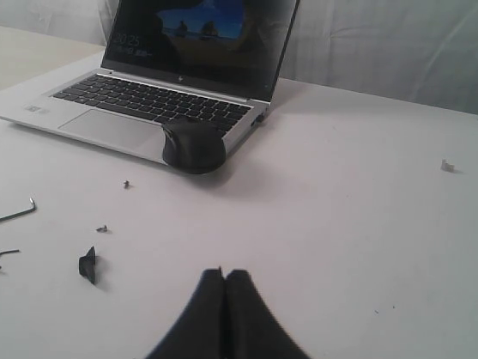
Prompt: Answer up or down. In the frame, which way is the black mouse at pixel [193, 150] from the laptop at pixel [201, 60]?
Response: down

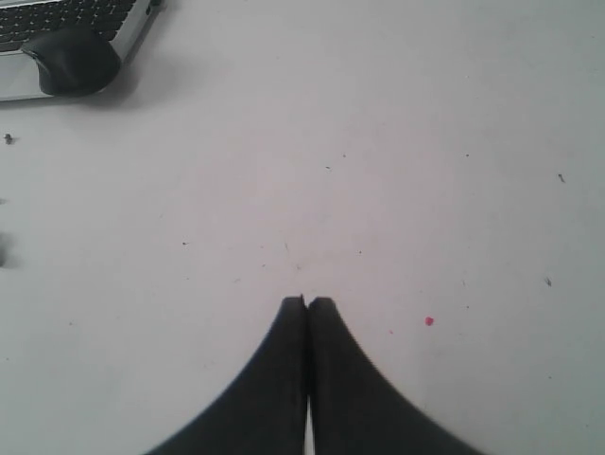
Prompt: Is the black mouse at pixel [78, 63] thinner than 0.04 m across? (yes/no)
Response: No

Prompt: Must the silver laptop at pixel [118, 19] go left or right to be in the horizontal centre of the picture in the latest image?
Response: right

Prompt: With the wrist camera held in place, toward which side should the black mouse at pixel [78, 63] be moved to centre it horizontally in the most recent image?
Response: right

